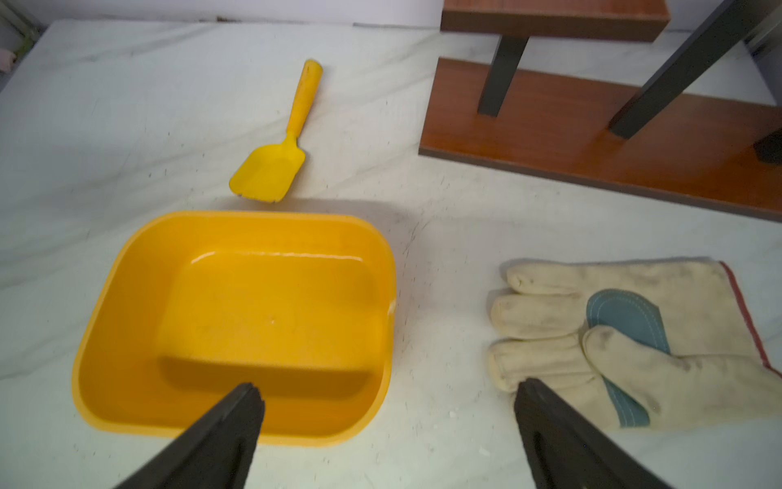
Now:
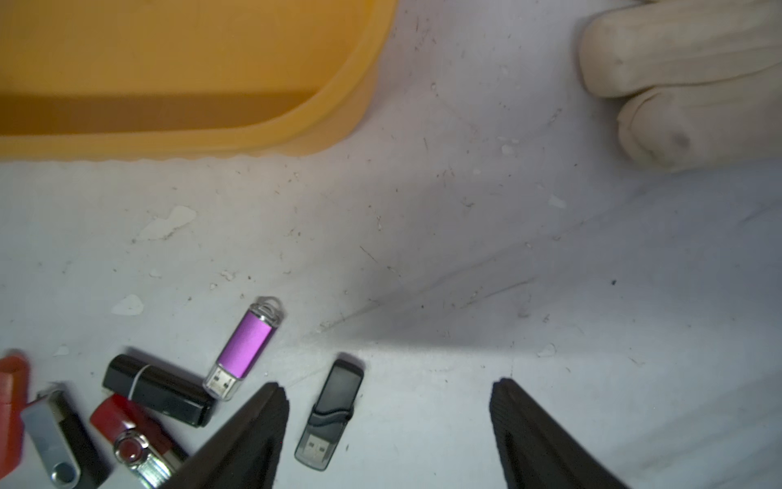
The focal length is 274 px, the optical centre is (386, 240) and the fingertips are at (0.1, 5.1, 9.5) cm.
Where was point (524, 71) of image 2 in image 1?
[459, 367]
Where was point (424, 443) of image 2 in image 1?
out of view
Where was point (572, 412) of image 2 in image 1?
out of view
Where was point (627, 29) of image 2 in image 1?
[508, 354]
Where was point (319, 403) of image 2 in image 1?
out of view
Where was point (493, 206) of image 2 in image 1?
[446, 452]
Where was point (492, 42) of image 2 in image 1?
[441, 350]
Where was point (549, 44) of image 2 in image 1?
[471, 353]
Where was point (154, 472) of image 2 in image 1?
out of view
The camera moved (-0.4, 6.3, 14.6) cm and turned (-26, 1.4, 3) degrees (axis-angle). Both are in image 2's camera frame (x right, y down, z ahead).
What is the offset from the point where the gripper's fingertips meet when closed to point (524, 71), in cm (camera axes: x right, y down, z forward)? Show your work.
Same point in image 1: (459, 367)
Lens distortion: small, but non-square pixels can throw off triangulation
Depth by eye ≈ 13.8 cm
Right of the camera ≈ 7.0 cm
Down from the camera ≈ -7.9 cm
Offset = (right, down, depth) − fingertips = (7.0, -7.9, 13.8) − (0.1, 5.1, 9.5) = (6.9, -13.0, 4.3) cm
Would the fingertips close on that exact spot? no
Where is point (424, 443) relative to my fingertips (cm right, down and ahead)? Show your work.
Same point in image 1: out of view, so can't triangulate
Depth by eye ≈ 15.0 cm
Right of the camera ≈ 2.1 cm
Down from the camera ≈ 10.4 cm
Offset = (right, down, depth) − fingertips = (2.1, 10.4, 15.0) − (0.1, 5.1, 9.5) = (2.0, 5.3, 5.5) cm
Would the fingertips close on that exact spot? no
